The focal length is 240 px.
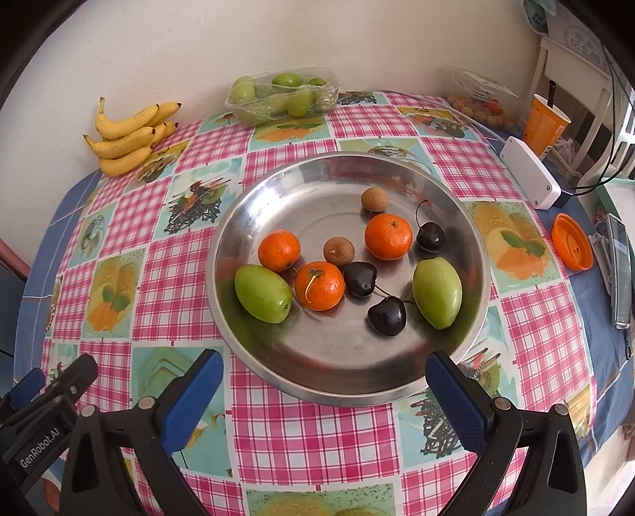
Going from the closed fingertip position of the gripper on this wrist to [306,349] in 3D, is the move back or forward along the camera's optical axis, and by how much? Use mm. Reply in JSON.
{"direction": "forward", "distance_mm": 54}

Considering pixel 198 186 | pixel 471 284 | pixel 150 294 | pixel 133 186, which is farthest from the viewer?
pixel 133 186

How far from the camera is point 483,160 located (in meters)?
0.272

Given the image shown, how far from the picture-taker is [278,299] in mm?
173

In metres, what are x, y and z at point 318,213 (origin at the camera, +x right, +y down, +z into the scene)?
(-0.004, -0.067, 0.240)

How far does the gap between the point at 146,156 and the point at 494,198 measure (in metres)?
0.583

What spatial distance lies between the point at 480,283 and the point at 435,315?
0.155 feet

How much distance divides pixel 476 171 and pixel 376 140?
0.482 feet

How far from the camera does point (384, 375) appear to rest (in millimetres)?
162

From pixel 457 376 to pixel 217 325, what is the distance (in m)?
0.154

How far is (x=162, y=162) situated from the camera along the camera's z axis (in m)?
0.329

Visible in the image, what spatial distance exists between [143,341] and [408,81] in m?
0.617

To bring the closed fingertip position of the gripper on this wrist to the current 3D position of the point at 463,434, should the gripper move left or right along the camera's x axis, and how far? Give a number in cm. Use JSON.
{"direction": "right", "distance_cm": 4.9}

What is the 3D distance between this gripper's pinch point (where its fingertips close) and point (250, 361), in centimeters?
5.6

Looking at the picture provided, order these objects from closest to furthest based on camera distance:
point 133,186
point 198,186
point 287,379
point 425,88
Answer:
1. point 287,379
2. point 198,186
3. point 133,186
4. point 425,88

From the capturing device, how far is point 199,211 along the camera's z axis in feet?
0.857

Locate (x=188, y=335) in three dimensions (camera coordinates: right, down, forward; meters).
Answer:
(-0.122, 0.051, 0.195)

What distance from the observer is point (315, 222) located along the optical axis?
236 millimetres

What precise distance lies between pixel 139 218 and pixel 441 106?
0.559 meters

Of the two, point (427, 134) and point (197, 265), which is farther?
point (427, 134)

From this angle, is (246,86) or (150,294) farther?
(246,86)

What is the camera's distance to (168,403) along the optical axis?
6.2cm

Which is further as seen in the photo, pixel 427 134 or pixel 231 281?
pixel 427 134

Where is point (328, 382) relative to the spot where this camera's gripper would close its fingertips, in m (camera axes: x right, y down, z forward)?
(0.003, 0.033, 0.026)

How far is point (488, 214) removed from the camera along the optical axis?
230 mm

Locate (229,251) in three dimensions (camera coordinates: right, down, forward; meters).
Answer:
(-0.082, -0.025, 0.204)

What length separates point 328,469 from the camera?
140 millimetres
